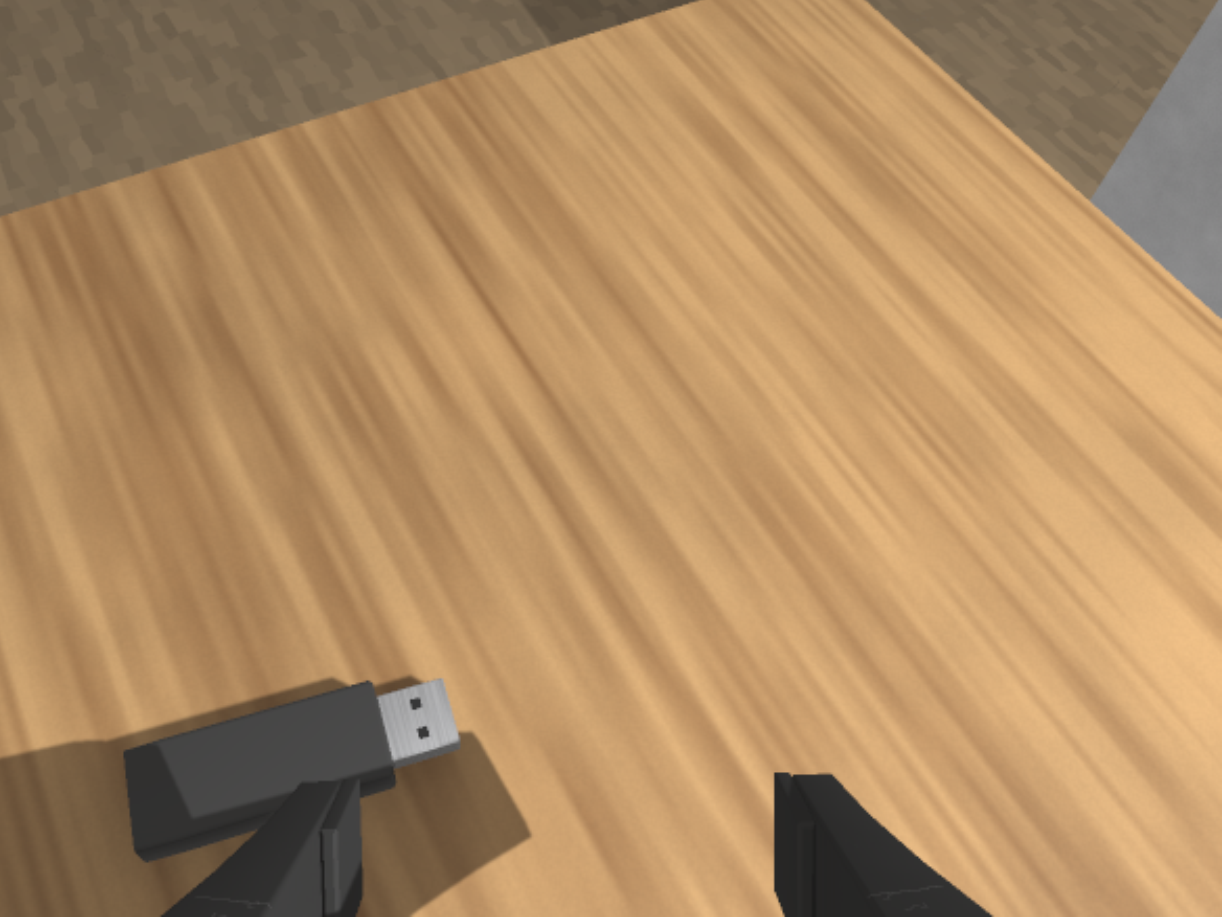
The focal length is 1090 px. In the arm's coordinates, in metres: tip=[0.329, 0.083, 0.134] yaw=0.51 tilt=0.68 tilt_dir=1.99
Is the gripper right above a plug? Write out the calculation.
Plug: pixel (273, 754)
Where the gripper would land if lowered vertically: (549, 897)
Offset right in the image ≈ -0.047 m
Offset up in the image ≈ 0.021 m
Image right, in the arm's axes = (cos(yaw), sin(yaw)) = (cos(0.51), sin(0.51)) = (0.873, 0.488)
Image up, in the arm's axes = (-sin(yaw), cos(yaw)) = (-0.488, 0.873)
Move = offset right × image right + offset up × image up = -0.047 × (0.873, 0.488) + 0.021 × (-0.488, 0.873) = (-0.051, -0.005) m
Goal = tip + move = (0.329, 0.083) + (-0.051, -0.005) = (0.278, 0.078) m
Length of the move = √((-0.051)² + (-0.005)²) = 0.051 m
Lined up (within 0.02 m)? 0.051 ≥ 0.02, so no
